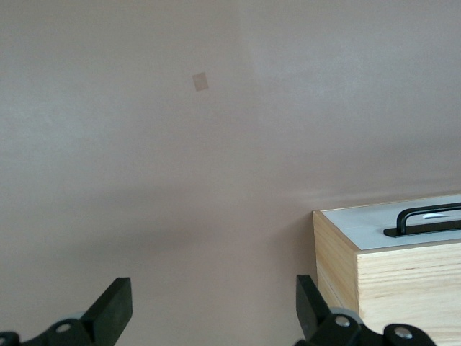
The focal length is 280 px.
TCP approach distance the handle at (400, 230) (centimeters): 23.2
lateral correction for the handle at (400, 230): right
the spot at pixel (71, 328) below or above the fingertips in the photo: below
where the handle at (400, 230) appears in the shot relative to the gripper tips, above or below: above
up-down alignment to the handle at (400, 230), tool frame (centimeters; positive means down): 3.6
